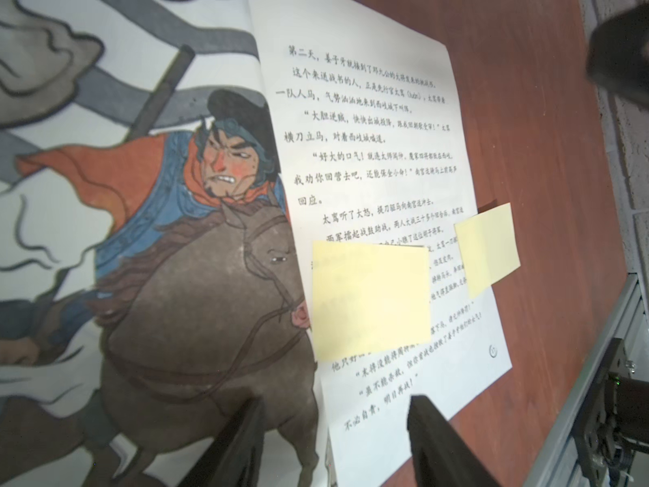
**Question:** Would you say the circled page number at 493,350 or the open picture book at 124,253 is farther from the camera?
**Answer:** circled page number

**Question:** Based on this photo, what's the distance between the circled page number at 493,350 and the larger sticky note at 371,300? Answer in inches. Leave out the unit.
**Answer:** 5.0

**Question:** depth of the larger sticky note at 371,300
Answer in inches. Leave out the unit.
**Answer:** 5.4

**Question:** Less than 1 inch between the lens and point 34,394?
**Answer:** No

